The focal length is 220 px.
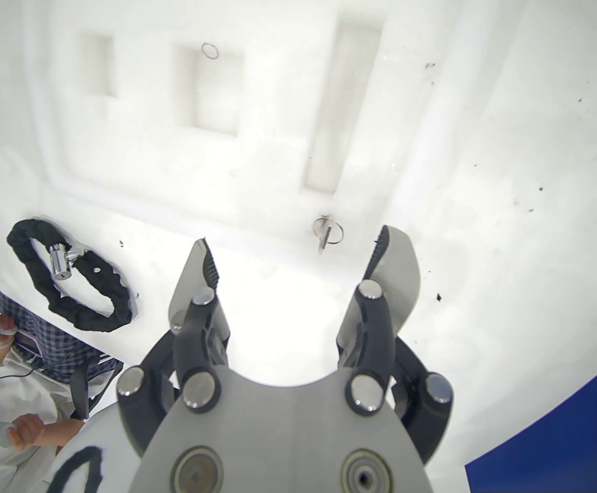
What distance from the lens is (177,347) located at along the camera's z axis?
0.07 meters

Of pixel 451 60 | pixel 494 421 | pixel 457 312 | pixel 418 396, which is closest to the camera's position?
pixel 418 396

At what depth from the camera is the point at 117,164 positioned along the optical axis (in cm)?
17.8

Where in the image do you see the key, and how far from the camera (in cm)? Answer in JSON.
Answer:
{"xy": [326, 232], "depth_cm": 15.6}

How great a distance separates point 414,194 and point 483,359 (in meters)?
0.21

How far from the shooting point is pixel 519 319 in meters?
0.18

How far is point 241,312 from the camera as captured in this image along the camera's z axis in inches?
10.60

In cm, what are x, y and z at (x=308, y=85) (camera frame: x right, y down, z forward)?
(1.0, -8.8, 12.7)

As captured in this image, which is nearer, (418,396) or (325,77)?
(418,396)

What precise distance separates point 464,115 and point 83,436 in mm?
707

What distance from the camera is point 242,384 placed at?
0.06m

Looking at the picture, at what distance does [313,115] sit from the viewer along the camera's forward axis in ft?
0.43

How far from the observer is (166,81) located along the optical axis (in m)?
0.14

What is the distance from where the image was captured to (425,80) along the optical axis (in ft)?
0.36

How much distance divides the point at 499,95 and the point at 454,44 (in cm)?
5.8

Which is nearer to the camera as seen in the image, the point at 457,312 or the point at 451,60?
the point at 451,60

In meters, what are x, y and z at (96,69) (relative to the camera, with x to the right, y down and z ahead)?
(-0.145, -0.125, 0.152)

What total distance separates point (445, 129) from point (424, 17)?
5.5 cm
